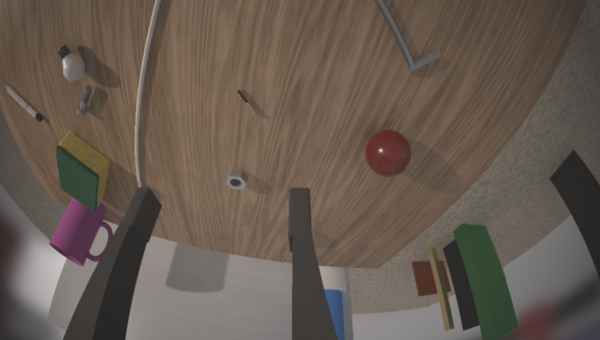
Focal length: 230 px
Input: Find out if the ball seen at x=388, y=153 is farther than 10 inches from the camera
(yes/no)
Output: No.
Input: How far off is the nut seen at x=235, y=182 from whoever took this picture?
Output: Relative to the camera, the nut seen at x=235, y=182 sits at a depth of 9.3 inches.
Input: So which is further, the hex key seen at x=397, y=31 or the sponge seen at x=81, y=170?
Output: Of the pair the hex key seen at x=397, y=31 and the sponge seen at x=81, y=170, the one farther out is the sponge.
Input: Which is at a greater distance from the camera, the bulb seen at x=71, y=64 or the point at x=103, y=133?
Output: Of the bulb seen at x=71, y=64 and the point at x=103, y=133, the one with the larger depth is the point at x=103, y=133.
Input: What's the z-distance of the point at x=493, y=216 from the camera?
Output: The distance between the camera and the point at x=493, y=216 comes out to 57.2 inches.
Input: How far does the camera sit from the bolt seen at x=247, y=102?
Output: The camera sees the bolt seen at x=247, y=102 at a depth of 6.7 inches.
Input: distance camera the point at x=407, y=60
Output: In camera coordinates, the point at x=407, y=60 has a depth of 5.6 inches.
